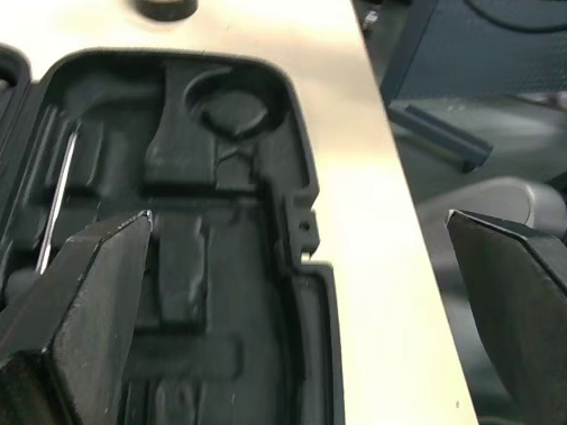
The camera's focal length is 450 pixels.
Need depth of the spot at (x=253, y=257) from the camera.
20.7 cm.
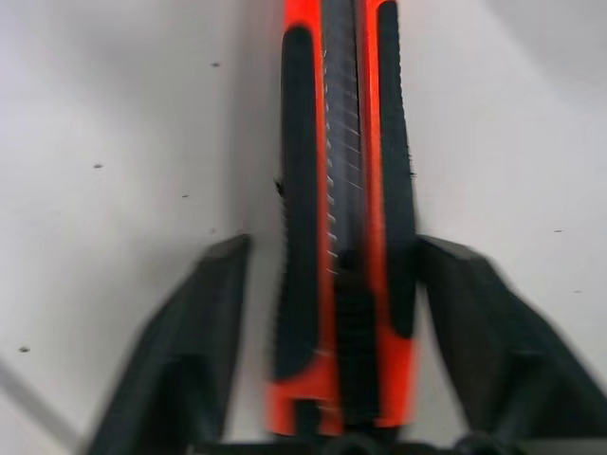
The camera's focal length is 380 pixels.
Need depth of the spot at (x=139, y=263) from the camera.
10.0 cm.
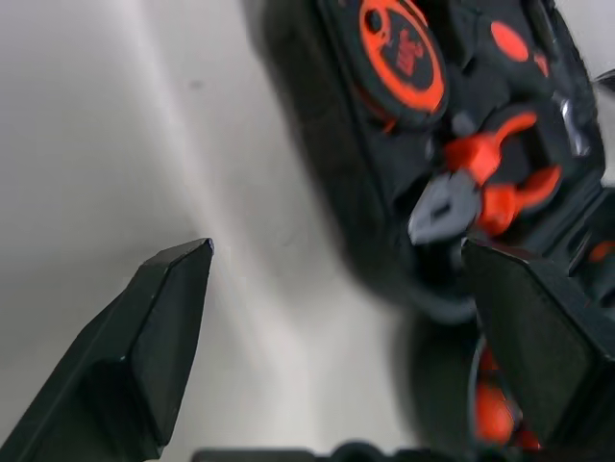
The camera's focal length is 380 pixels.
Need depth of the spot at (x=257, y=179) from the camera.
12.5 cm.
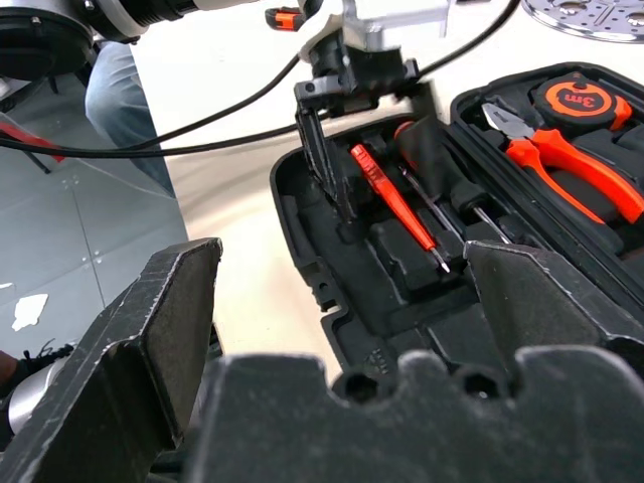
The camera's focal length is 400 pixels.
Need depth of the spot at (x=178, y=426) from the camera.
6.6 cm.
